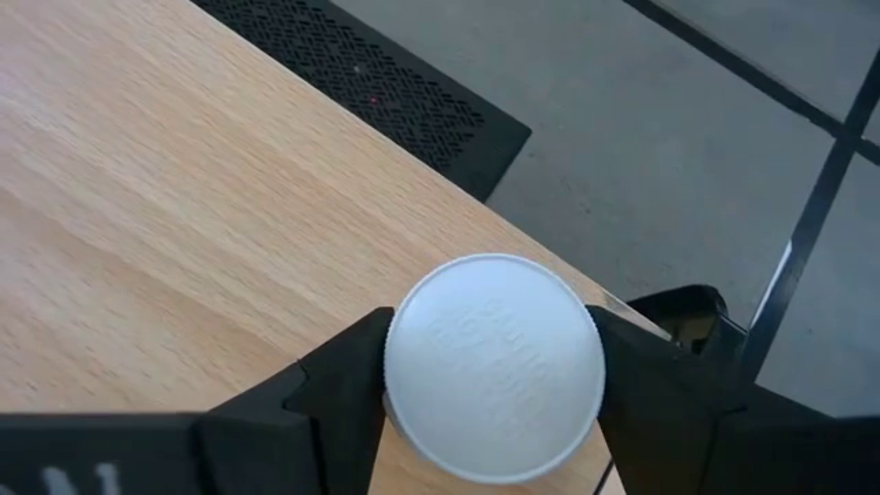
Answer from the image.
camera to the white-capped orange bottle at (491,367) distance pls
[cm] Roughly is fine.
The camera is 8 cm from the white-capped orange bottle at (491,367).
